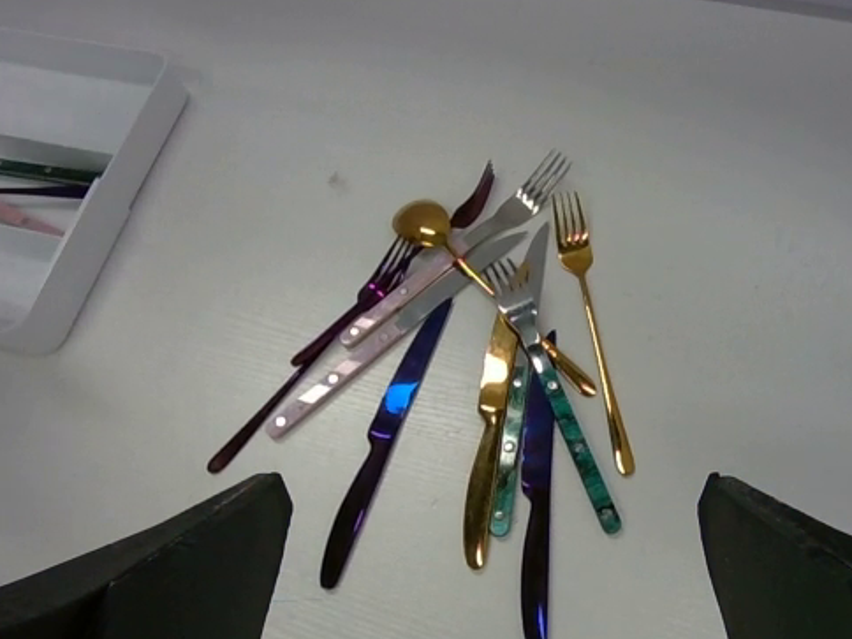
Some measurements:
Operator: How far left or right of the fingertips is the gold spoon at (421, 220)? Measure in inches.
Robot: Estimate: 2.1in left.
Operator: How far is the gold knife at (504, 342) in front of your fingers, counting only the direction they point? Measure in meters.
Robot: Looks like 0.260m.
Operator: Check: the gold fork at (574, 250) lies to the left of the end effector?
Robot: no
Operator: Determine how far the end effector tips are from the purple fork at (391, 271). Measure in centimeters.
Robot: 38.1cm.
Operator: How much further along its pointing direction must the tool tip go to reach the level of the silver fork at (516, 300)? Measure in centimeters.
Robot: About 29.1cm, forward only.
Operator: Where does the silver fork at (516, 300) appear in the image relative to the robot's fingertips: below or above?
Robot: The silver fork at (516, 300) appears above the robot's fingertips in the image.
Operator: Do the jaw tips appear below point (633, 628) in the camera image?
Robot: No.
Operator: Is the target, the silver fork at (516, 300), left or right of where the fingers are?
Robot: I'd say right.
